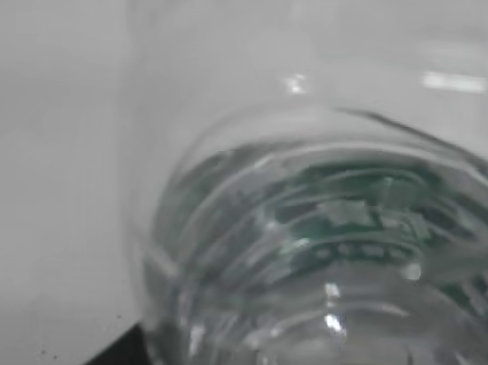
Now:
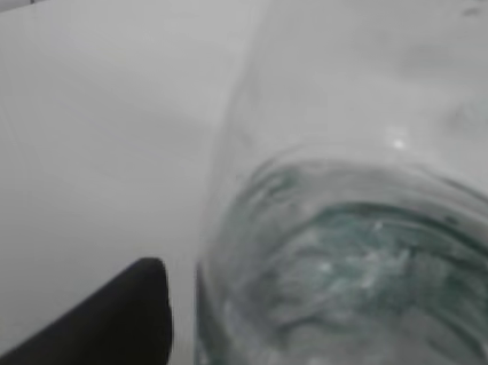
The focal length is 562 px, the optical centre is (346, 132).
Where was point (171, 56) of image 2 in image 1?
out of view
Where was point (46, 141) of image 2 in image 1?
out of view
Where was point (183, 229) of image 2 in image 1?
out of view
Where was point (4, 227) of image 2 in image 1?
out of view
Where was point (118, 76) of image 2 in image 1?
out of view
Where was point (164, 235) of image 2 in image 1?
out of view
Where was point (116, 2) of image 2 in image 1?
out of view
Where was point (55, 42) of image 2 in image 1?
out of view
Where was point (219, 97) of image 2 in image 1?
out of view
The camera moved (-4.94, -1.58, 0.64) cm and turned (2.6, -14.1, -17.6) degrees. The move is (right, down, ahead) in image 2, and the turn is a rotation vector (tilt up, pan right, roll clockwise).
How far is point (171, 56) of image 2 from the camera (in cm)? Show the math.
Same point in image 1: out of view, so can't triangulate
Estimated depth ≈ 28.6 cm
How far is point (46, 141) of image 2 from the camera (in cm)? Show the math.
Same point in image 1: out of view, so can't triangulate
Estimated depth ≈ 21.0 cm
